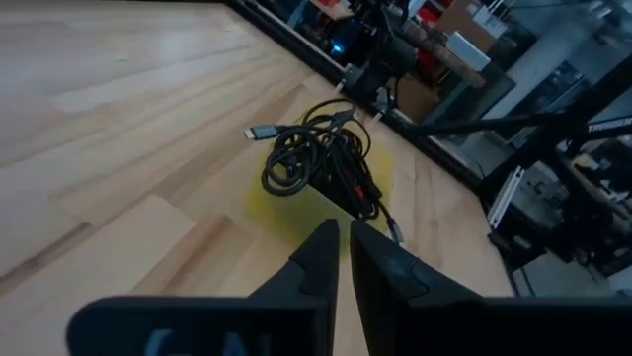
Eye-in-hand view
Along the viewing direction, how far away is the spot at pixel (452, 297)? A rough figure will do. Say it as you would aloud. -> Six centimetres.
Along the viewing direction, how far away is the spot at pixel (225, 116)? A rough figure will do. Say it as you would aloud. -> Thirty-nine centimetres.
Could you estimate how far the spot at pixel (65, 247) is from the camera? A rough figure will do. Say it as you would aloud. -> Twenty centimetres.
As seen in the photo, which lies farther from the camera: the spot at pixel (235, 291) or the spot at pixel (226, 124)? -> The spot at pixel (226, 124).
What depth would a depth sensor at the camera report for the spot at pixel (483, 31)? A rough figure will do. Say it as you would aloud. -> Two hundred twenty-two centimetres.
